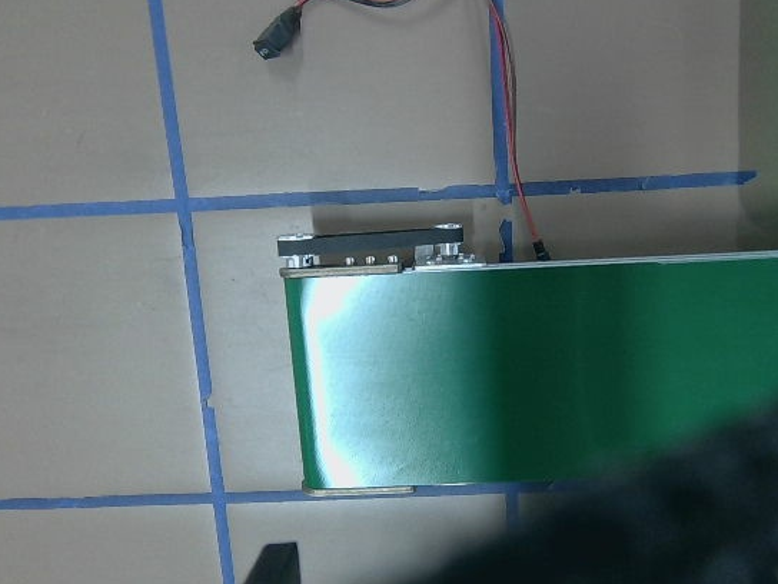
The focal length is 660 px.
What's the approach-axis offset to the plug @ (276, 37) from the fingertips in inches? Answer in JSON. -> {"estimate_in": 12.5}
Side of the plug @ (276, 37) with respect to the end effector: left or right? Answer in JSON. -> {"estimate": "left"}
